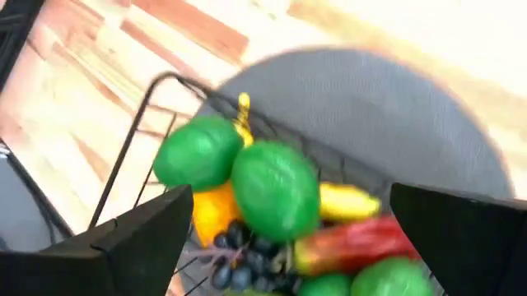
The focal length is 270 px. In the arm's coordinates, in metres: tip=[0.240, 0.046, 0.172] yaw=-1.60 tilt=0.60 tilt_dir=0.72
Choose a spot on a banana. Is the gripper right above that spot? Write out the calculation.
Banana: at (346, 201)
Where the gripper would land: (353, 177)
Gap right in the image ≈ -0.001 m
Gap up in the image ≈ -0.020 m
Image right, in the arm's axes = (cos(yaw), sin(yaw)) = (cos(-1.60), sin(-1.60)) = (-0.029, -1.000)
Image up, in the arm's axes = (-sin(yaw), cos(yaw)) = (1.000, -0.029)
Move = gap right × image right + gap up × image up = -0.001 × (-0.029, -1.000) + (-0.020) × (1.000, -0.029) = (-0.020, 0.002) m
New position = tip + move = (0.240, 0.046) + (-0.020, 0.002) = (0.220, 0.048) m
Length of the move = √((-0.020)² + 0.002²) = 0.02010 m
Lined up (within 0.02 m)? 0.02010 ≥ 0.02, so no
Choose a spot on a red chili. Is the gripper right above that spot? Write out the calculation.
Red chili: at (354, 242)
Where the gripper would land: (353, 177)
Gap right in the image ≈ 0.010 m
Gap up in the image ≈ -0.046 m
Image right, in the arm's axes = (cos(yaw), sin(yaw)) = (cos(-1.60), sin(-1.60)) = (-0.029, -1.000)
Image up, in the arm's axes = (-sin(yaw), cos(yaw)) = (1.000, -0.029)
Move = gap right × image right + gap up × image up = 0.010 × (-0.029, -1.000) + (-0.046) × (1.000, -0.029) = (-0.046, -0.009) m
New position = tip + move = (0.240, 0.046) + (-0.046, -0.009) = (0.194, 0.037) m
Length of the move = √((-0.046)² + (-0.009)²) = 0.047 m
Lined up (within 0.02 m)? 0.047 ≥ 0.02, so no
